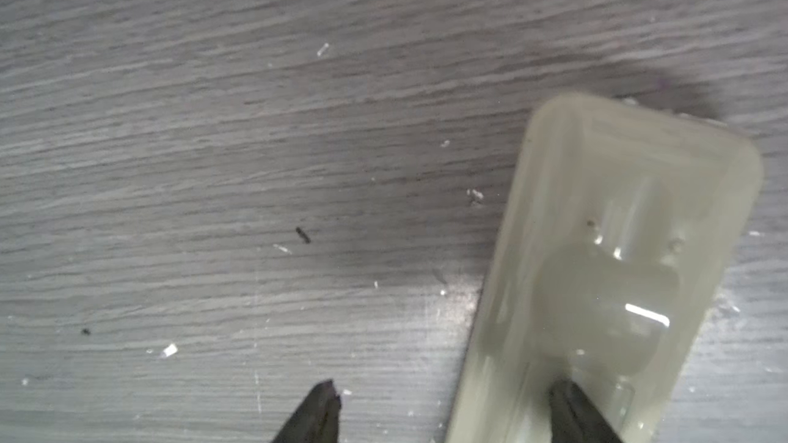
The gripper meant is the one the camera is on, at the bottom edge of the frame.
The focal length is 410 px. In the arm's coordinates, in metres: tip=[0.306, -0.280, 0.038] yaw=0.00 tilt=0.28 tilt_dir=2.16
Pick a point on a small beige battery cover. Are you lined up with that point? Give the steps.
Small beige battery cover: at (635, 187)
Spot straight below the gripper: (451, 334)
Offset right in the image ≈ 0.041 m
Offset up in the image ≈ 0.049 m
Image right, in the arm's axes = (cos(yaw), sin(yaw)) = (cos(0.00), sin(0.00)) = (1.000, 0.000)
Image up, in the arm's axes = (-sin(yaw), cos(yaw)) = (0.000, 1.000)
Move = offset right × image right + offset up × image up = 0.041 × (1.000, 0.000) + 0.049 × (0.000, 1.000) = (0.041, 0.049) m
New position = tip + move = (0.306, -0.280) + (0.041, 0.049) = (0.347, -0.231) m
Distance to move = √(0.041² + 0.049²) = 0.064 m
Lined up (within 0.02 m)? 0.064 ≥ 0.02, so no
